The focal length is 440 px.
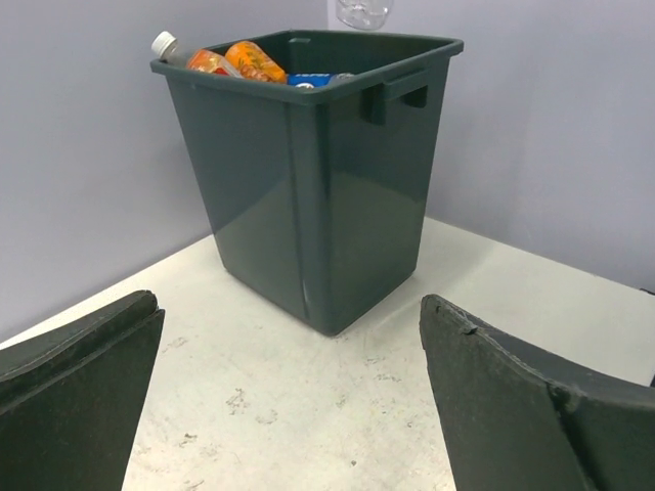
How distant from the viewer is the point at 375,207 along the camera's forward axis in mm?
545

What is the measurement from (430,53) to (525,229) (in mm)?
438

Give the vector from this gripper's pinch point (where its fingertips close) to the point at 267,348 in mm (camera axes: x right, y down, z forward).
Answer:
(-69, 122, 453)

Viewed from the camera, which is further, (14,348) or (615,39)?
(615,39)

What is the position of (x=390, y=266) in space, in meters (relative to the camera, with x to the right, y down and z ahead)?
(0.089, 0.030, 0.643)

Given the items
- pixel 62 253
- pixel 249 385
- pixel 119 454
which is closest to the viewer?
pixel 119 454

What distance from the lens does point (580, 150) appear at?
0.691 meters

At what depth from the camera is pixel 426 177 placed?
24.09 inches

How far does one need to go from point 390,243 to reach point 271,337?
0.689ft

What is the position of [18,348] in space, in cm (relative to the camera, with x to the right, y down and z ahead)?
(-6.6, 2.2, 9.0)

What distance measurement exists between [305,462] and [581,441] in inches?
17.77

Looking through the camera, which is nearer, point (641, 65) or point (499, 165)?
point (641, 65)

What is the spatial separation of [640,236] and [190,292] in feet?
2.292

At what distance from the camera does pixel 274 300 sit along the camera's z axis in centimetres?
65.5

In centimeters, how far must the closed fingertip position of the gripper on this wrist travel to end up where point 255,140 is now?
36.6

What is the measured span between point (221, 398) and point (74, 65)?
0.487 meters

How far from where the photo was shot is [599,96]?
64.5 centimetres

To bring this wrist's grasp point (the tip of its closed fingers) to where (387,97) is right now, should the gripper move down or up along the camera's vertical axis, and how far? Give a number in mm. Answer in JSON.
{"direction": "up", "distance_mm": 167}

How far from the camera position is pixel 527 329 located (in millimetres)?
609

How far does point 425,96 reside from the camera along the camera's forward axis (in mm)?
503

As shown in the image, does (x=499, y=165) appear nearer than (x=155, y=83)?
No

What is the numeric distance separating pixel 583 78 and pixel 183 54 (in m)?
0.554

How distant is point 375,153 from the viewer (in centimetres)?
49.8

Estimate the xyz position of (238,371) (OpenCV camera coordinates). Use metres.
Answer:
(-0.116, 0.164, 0.569)

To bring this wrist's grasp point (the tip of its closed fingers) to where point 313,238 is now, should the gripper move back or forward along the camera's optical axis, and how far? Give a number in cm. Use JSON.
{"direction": "forward", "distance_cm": 35.8}

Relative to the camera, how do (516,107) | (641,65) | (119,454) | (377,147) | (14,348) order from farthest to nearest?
(516,107), (641,65), (377,147), (119,454), (14,348)

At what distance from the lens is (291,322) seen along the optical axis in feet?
2.101
